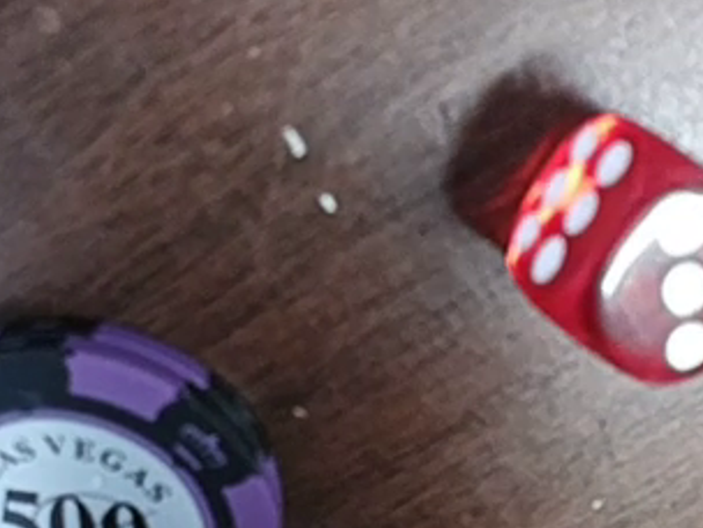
Measured in 3D, the distance from the spot at (699, 156) to the spot at (526, 154) is 17 millimeters.
Going straight from the spot at (225, 316) to the spot at (412, 237) covers 18 millimeters.
In this image, the depth of the spot at (699, 156) is roughly 65 millimeters.
